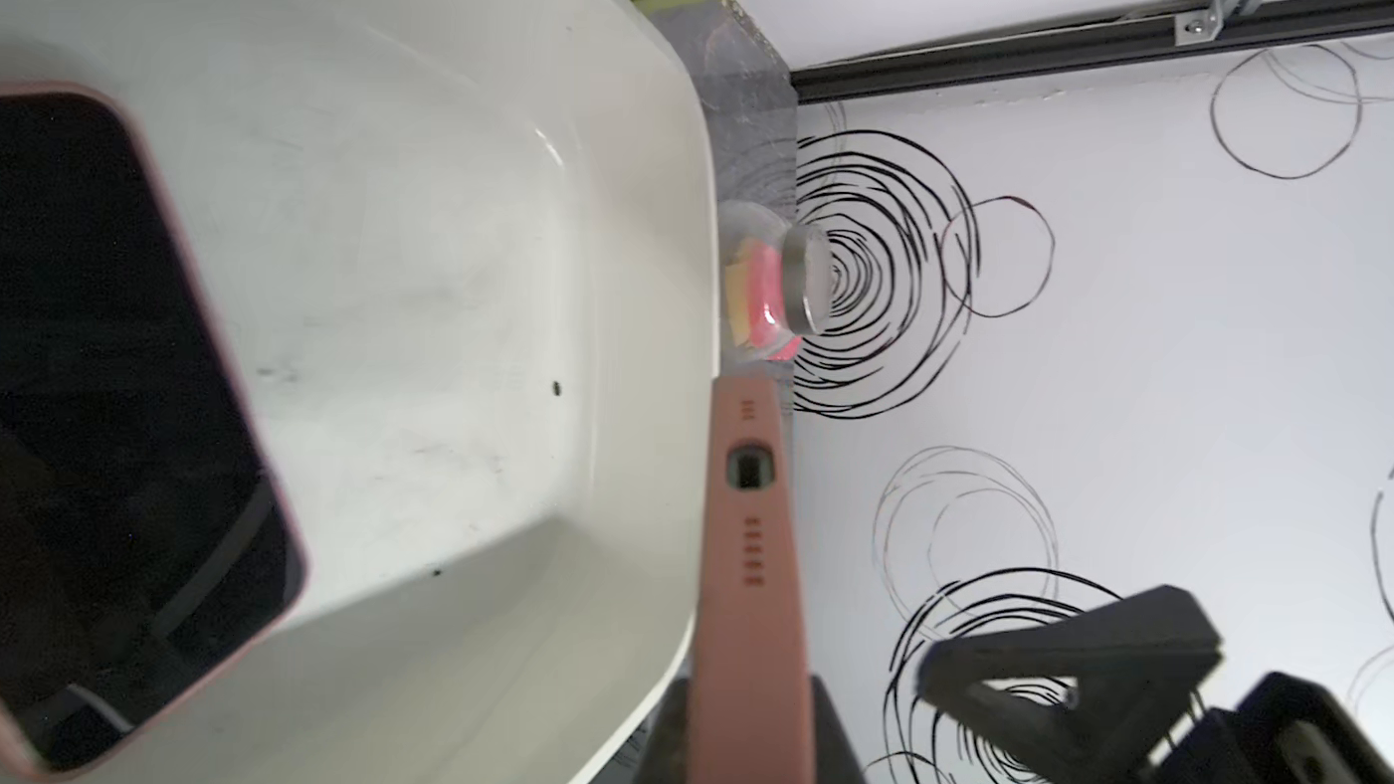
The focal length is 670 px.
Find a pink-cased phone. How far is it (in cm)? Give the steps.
Pixel: (752, 711)
Endpoints: (693, 646), (805, 646)
Apparent size = 805 − 693 = 112 px
True size ≈ 1.2 cm
Distance from the camera = focal length × true size / apparent size = 670 × 1.2 / 112 = 7.2 cm
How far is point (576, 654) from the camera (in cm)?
29.8
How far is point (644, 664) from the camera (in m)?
0.297
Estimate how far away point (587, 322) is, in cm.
36.0
